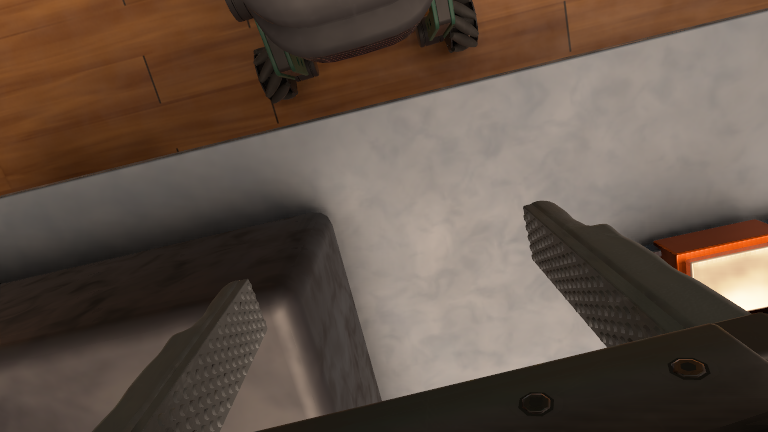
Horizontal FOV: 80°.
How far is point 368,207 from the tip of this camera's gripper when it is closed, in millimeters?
239

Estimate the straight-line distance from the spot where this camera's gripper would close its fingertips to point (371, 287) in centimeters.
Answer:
26.3

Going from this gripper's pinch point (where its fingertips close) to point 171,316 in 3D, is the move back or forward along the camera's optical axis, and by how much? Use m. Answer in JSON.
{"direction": "forward", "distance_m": 0.075}

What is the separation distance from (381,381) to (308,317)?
234 mm

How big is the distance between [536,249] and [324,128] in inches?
10.54

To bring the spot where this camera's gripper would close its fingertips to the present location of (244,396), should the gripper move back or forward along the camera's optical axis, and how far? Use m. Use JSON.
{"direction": "forward", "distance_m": 0.081}

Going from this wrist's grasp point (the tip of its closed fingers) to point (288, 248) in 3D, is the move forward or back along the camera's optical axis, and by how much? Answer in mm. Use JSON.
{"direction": "forward", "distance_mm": 135}

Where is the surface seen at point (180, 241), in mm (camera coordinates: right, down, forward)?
(-190, 24, 431)

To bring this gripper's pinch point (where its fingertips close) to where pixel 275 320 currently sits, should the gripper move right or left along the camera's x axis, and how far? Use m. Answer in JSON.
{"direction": "left", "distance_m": 0.062}

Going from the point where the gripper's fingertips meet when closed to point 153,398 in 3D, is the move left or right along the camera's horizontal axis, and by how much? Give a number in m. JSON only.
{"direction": "left", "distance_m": 0.060}

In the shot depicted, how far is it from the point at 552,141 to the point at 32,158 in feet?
4.106

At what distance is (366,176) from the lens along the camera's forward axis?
413 millimetres

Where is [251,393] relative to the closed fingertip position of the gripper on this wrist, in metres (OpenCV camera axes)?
(-0.079, 0.081, 0.081)

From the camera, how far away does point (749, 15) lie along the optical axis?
0.375m

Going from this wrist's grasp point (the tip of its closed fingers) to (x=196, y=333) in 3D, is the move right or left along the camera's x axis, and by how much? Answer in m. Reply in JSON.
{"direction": "left", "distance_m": 0.061}

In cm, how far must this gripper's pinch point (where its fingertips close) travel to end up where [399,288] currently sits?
26.3

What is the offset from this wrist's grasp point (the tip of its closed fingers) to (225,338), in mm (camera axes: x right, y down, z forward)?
(-54, 19, -33)

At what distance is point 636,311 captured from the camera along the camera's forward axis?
98 millimetres

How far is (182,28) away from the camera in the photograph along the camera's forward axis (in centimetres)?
105.2

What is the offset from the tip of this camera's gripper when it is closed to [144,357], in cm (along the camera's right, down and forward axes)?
(-13.7, 5.8, 7.5)
